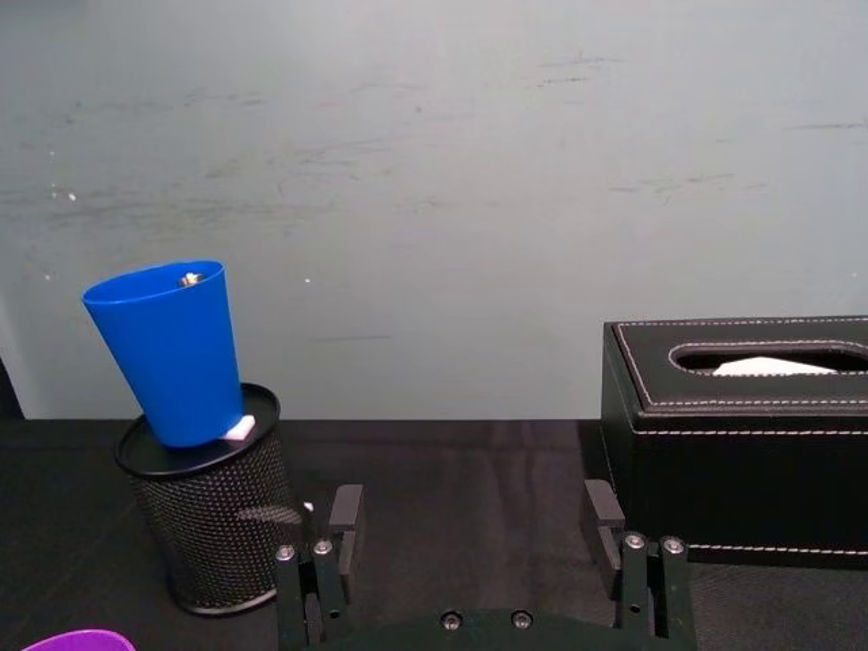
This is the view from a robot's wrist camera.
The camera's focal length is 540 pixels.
What does the blue cup at 164,328 measure lengthwise? Give it in millimetres. Answer: About 94 mm.
Depth reading at the blue cup at 164,328? Give it in millimetres. Answer: 231 mm.
